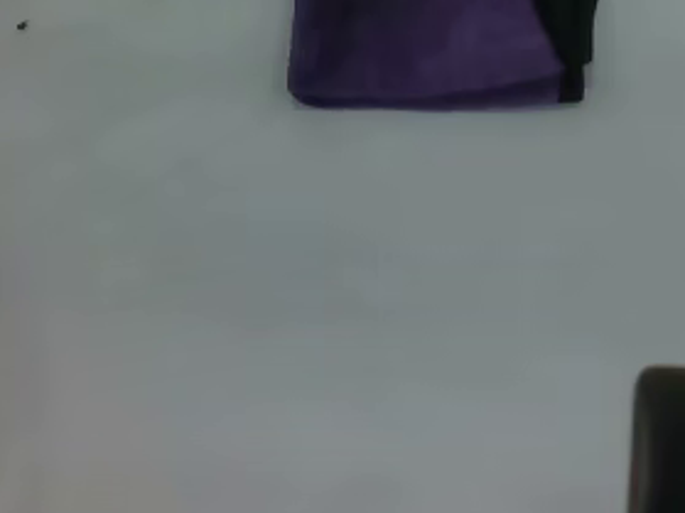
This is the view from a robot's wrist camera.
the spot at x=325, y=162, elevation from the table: 0.0cm
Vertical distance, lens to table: 47.6cm
